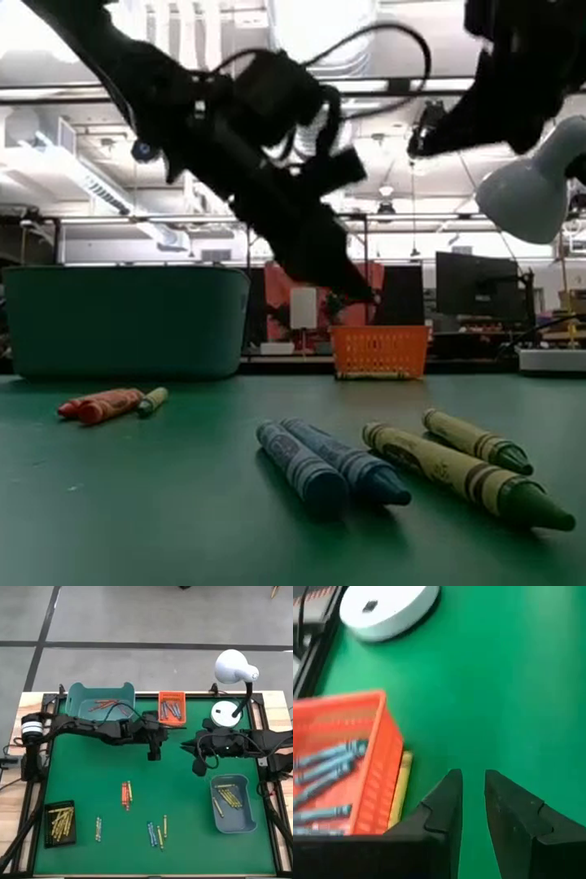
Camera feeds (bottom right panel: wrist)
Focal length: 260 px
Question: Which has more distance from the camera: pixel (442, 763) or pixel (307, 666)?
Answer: Pixel (307, 666)

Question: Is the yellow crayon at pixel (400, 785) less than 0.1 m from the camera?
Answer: No

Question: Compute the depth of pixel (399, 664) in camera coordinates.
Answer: 0.284 m

